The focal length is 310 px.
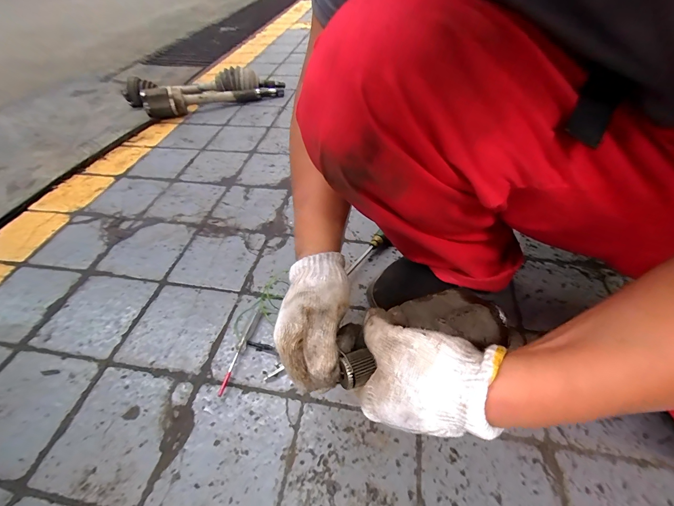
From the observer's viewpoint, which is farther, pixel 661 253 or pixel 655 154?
pixel 661 253

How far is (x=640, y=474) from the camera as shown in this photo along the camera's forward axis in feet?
1.139

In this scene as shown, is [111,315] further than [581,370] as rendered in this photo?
Yes

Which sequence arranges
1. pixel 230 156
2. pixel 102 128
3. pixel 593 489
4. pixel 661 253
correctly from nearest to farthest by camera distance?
1. pixel 661 253
2. pixel 593 489
3. pixel 230 156
4. pixel 102 128

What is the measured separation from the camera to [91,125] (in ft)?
3.287

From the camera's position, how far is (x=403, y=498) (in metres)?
0.343

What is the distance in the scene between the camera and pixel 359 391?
0.822 feet

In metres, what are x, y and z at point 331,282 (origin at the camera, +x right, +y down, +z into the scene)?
(-0.005, 0.027, 0.282)

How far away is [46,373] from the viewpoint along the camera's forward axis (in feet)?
1.505

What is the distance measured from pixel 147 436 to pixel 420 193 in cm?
44.3

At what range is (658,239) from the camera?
28.7cm

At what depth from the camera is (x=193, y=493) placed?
0.353m

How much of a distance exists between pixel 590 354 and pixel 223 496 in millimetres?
390

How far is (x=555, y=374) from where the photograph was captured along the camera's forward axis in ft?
0.607

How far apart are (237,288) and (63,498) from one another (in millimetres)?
322

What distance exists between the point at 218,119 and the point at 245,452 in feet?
3.150

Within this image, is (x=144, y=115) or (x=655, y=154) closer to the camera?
(x=655, y=154)

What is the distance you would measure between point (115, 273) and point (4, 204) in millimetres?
468

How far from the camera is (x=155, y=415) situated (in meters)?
0.410

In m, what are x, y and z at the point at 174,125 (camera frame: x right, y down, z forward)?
(-0.513, -0.402, 0.971)

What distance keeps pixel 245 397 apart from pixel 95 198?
65.2 centimetres

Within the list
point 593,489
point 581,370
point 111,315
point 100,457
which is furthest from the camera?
point 111,315

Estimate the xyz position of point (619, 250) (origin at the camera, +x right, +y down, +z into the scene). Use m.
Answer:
(0.299, -0.003, 0.327)
